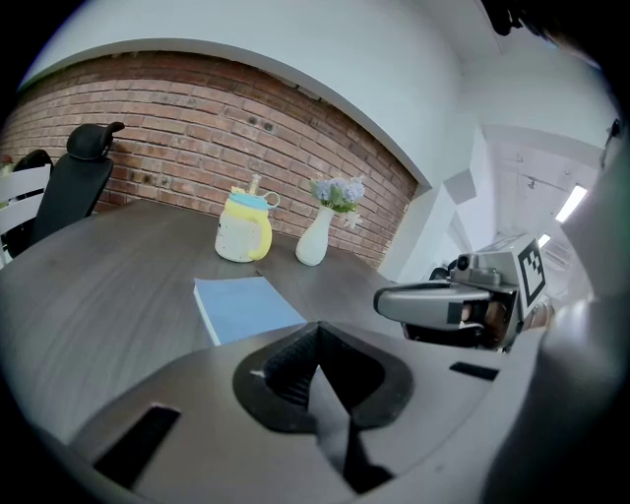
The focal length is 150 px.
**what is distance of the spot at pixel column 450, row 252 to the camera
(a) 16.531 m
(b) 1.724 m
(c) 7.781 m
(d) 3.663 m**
(b) 1.724 m

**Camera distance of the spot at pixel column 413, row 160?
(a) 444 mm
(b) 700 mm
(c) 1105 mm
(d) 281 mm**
(b) 700 mm

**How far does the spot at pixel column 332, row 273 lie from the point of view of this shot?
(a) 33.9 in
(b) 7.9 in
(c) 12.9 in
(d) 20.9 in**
(d) 20.9 in

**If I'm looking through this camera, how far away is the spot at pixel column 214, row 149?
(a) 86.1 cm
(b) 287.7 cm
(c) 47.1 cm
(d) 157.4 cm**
(c) 47.1 cm

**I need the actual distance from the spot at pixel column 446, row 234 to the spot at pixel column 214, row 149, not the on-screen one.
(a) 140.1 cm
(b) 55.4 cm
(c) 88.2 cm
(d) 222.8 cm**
(d) 222.8 cm

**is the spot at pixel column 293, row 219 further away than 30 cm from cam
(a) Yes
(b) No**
(a) Yes

